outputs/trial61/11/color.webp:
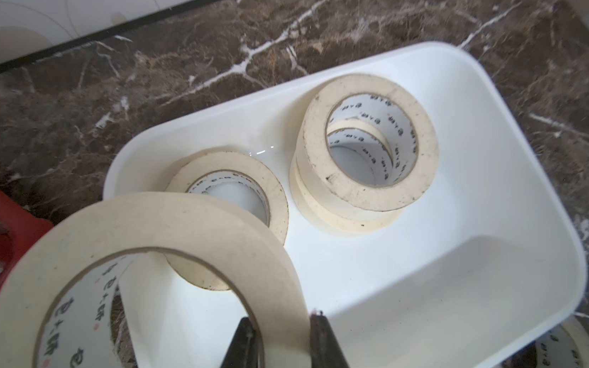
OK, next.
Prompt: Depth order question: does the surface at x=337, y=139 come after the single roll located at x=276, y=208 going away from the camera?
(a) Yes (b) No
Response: a

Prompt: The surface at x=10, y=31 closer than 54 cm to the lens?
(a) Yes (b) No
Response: a

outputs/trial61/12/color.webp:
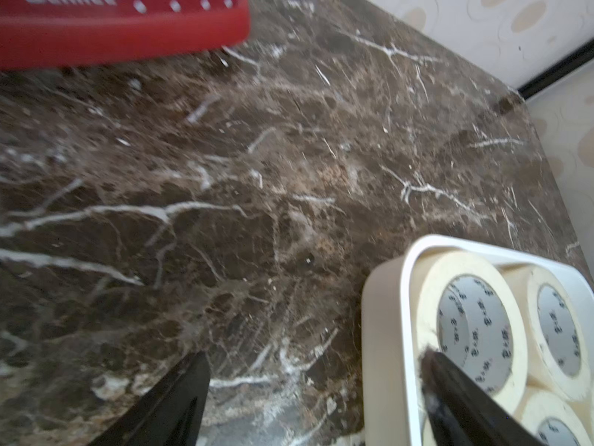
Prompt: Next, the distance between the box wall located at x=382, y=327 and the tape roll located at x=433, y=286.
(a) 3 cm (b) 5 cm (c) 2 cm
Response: b

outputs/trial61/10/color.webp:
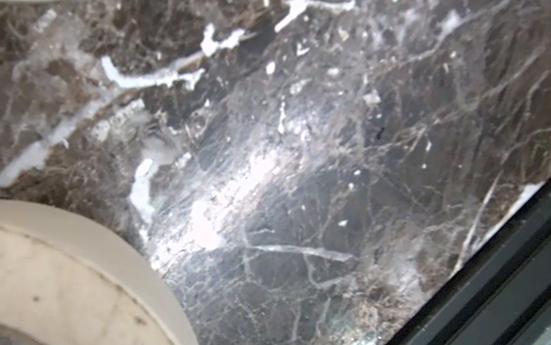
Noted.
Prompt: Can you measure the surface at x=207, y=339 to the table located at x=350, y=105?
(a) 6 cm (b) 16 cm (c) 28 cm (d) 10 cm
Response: d

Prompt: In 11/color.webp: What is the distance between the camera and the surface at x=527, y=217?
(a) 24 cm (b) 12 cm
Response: a

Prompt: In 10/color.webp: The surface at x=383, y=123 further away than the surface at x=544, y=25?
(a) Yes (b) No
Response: b

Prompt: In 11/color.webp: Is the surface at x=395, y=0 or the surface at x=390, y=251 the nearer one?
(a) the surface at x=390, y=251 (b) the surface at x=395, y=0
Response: a

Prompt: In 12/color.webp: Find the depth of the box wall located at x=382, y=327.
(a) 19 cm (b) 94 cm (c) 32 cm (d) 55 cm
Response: a

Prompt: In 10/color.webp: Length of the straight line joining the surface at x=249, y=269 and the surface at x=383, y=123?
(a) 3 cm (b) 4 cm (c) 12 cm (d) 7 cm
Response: d

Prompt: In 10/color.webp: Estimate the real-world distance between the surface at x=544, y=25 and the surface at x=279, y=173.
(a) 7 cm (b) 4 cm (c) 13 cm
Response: c

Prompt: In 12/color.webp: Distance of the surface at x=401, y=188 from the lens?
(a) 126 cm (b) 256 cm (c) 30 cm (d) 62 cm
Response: c

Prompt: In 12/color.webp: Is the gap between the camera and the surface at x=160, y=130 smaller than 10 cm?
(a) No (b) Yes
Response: a

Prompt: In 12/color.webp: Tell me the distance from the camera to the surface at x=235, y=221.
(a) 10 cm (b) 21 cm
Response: b

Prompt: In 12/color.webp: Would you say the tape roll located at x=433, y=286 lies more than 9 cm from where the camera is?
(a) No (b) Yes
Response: b

